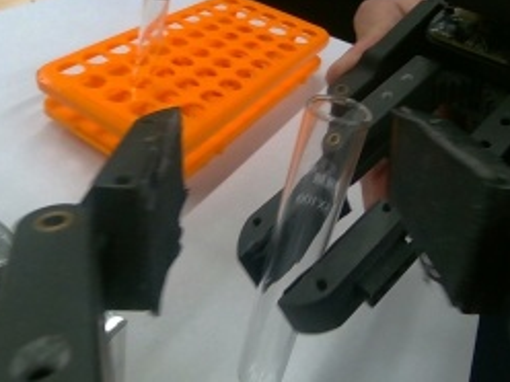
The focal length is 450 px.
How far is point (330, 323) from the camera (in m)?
0.113
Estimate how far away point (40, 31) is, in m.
0.439
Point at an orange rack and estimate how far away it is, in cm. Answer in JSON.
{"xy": [235, 56], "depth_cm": 37.2}
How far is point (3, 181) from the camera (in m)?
0.283
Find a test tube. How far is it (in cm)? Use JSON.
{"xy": [334, 124], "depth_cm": 9.9}
